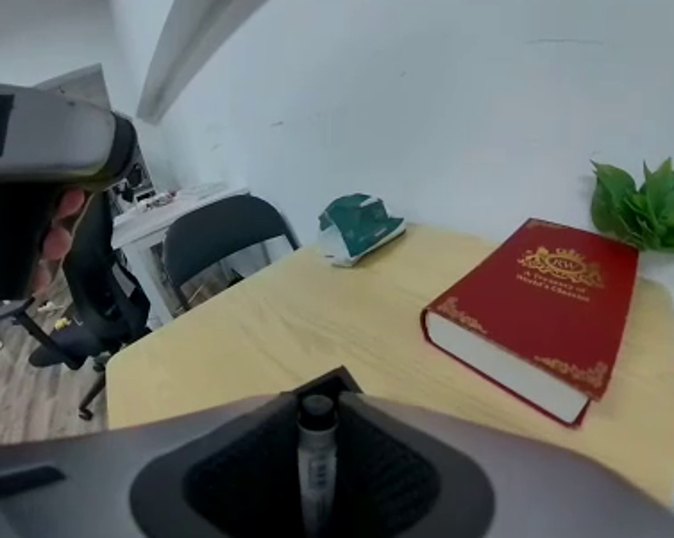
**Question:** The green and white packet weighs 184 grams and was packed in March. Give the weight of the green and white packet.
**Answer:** 184 grams

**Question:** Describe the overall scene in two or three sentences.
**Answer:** A light wooden table stands against a white wall, with a thick hardcover book, a crumpled packet and some green leaves on or near it. A gripper in the foreground holds a slim cylindrical object, and part of a hand and another device show at the left. Dark chairs and a white desk are in the background.

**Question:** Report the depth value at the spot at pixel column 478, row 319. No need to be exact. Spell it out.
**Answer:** twenty-five centimetres

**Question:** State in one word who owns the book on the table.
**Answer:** Unknown

